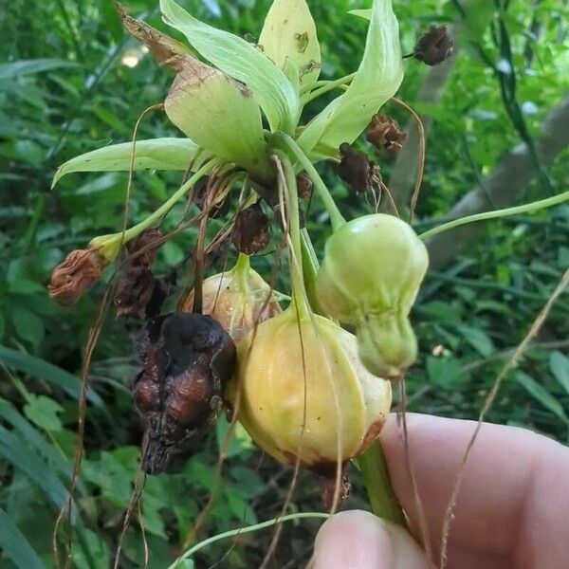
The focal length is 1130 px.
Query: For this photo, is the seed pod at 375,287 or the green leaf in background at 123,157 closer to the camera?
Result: seed pod
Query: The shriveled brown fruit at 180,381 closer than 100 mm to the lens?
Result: Nope
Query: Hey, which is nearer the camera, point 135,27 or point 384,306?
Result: point 384,306
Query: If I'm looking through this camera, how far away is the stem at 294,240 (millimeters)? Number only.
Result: 191
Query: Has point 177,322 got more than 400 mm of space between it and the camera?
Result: Nope
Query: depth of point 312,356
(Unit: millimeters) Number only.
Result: 189
